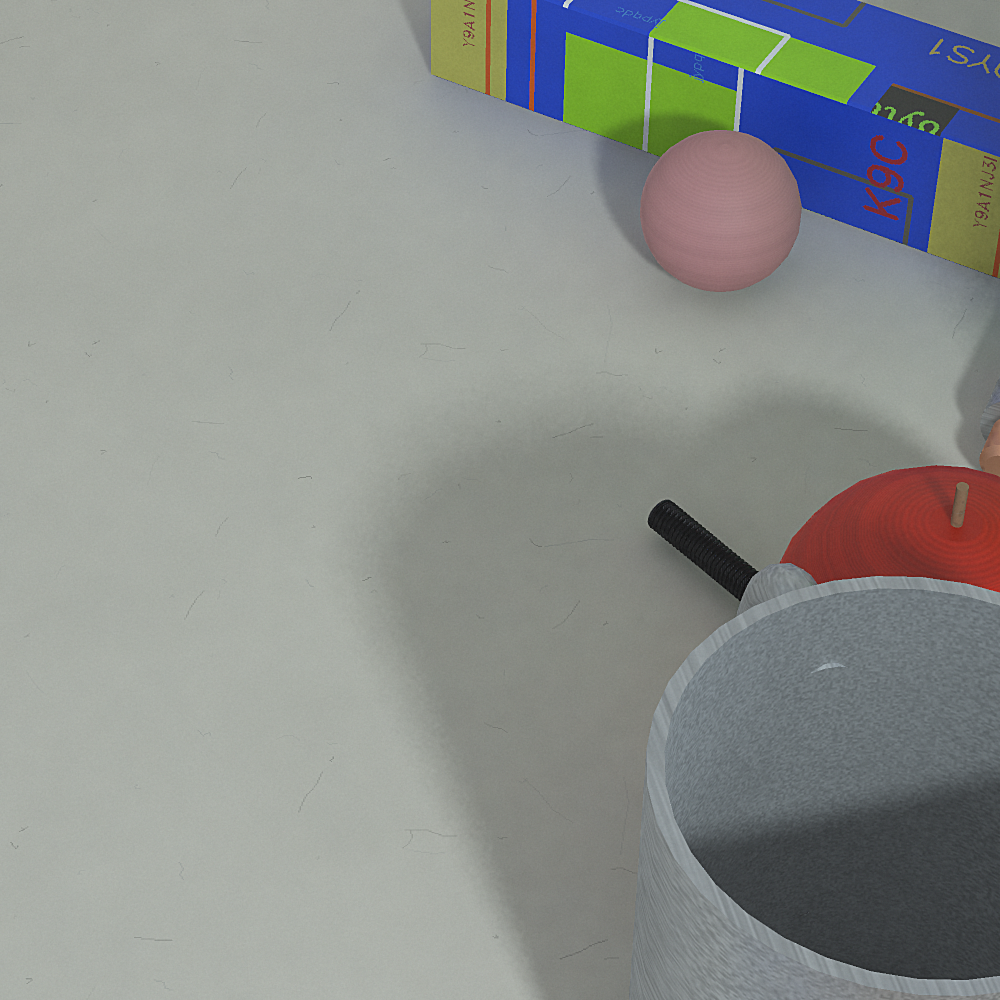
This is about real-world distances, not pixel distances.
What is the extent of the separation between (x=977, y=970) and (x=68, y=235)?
12.40 inches

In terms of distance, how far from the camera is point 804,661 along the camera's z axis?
0.537 metres

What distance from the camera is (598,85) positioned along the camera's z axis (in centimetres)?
79.3

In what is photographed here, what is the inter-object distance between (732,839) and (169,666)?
158 mm

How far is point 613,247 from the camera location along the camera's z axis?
772mm

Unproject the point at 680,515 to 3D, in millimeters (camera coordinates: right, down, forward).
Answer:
(41, 4, 689)

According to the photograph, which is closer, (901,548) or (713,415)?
(901,548)

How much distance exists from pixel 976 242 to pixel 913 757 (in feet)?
0.771

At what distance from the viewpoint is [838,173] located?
0.769 metres

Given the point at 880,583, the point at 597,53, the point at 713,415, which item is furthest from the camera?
the point at 597,53

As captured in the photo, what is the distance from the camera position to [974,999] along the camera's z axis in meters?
0.467

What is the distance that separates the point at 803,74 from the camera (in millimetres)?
761

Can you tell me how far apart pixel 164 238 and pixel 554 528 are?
14.2 cm

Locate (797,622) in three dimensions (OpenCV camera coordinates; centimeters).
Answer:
(5.2, 2.1, 52.9)

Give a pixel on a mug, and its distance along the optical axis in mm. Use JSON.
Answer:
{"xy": [827, 799], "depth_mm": 566}

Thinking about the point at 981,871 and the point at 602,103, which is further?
the point at 602,103

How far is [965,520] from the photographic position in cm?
60.7

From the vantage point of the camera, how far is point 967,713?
54.6 cm
